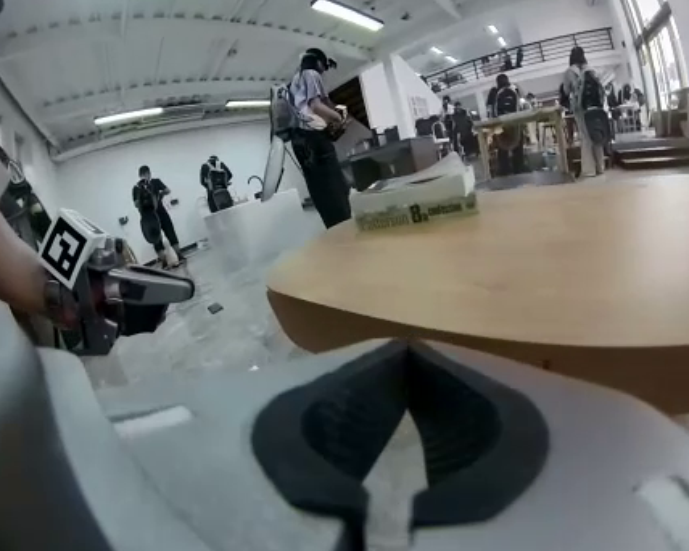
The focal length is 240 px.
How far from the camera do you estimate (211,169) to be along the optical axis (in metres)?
4.015

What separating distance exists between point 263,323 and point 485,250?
1250mm

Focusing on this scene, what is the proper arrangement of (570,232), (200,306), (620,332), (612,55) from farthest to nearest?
(612,55)
(200,306)
(570,232)
(620,332)

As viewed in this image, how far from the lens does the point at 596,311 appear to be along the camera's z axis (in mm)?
115

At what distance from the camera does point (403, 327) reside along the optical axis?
20.1cm

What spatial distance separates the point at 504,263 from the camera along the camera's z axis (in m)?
0.217

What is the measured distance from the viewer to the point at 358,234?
1.632 ft

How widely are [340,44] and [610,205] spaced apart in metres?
4.808

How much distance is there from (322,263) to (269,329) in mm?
951

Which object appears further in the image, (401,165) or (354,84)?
(354,84)

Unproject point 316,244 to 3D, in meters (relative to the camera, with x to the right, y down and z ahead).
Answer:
(-0.061, -0.065, 0.526)

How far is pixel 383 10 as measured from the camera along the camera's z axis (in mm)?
2224

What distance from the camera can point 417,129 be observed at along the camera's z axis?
391.2cm

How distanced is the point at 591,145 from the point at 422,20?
3.363 meters

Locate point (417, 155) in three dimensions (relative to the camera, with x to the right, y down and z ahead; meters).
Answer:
(0.604, -1.031, 1.857)

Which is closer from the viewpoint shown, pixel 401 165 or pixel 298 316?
pixel 298 316

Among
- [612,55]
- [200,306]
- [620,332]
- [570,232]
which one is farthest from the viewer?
[612,55]

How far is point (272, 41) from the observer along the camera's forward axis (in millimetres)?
2715

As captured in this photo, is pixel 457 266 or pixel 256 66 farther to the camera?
pixel 256 66

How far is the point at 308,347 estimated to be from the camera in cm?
35.3

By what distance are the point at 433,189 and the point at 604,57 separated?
9768 millimetres

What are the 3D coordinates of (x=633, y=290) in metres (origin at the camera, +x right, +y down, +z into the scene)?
(0.210, 0.027, 0.105)

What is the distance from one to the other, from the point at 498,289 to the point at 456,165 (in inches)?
11.31
